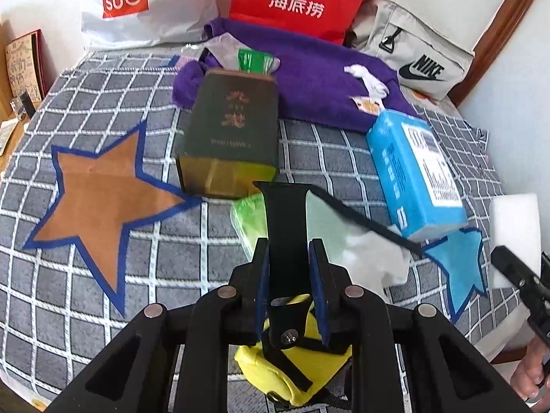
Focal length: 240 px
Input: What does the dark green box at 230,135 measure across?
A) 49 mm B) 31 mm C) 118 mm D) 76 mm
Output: D
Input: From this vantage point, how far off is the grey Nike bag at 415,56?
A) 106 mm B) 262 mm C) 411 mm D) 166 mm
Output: C
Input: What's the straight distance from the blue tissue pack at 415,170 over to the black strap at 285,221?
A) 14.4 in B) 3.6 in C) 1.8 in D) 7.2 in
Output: D
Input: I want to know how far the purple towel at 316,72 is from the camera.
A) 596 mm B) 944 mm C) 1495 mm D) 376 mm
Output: D
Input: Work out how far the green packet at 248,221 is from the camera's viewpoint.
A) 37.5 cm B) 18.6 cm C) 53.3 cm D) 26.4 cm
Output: B
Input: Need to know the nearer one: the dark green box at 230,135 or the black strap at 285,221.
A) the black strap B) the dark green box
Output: A
